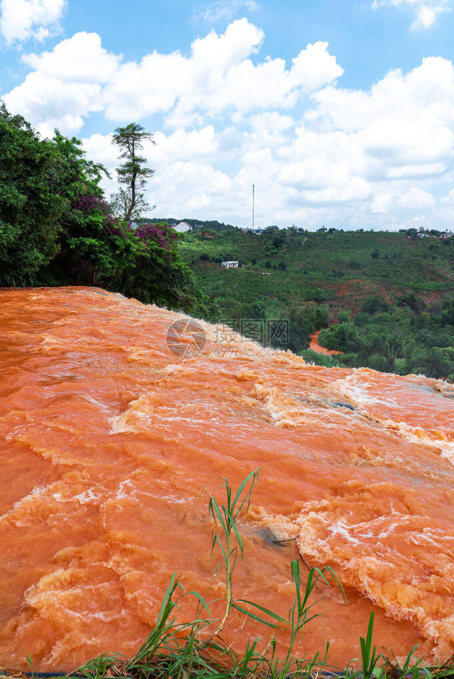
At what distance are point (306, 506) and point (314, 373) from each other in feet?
10.6

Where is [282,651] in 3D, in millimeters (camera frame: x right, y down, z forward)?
(206, 1166, 1460)

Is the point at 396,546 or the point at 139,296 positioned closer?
the point at 396,546

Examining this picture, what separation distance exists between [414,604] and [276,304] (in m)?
24.0

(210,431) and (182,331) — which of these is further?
(182,331)

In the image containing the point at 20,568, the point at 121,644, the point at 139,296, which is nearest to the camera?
the point at 121,644

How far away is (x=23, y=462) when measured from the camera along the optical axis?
2653 millimetres

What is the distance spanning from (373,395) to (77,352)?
12.9ft

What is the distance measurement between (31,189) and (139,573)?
379 inches

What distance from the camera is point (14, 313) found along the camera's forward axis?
298 inches

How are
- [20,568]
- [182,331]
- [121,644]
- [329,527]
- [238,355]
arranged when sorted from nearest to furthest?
1. [121,644]
2. [20,568]
3. [329,527]
4. [238,355]
5. [182,331]

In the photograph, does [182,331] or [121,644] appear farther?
[182,331]

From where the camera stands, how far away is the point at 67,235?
40.1 feet

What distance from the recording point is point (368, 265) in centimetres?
3256

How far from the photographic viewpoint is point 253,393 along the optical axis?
4.36m

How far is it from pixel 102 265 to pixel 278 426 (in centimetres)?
1061

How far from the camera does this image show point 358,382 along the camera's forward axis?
5.26 metres

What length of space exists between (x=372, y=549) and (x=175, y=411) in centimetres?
209

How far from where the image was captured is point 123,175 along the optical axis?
1753 centimetres

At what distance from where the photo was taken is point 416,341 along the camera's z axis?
19.5 m

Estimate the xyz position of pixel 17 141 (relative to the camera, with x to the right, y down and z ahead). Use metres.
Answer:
(-4.64, -4.40, 8.66)

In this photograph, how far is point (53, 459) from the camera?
2683 mm

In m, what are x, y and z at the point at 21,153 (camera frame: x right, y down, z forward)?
(-4.60, -4.16, 8.73)
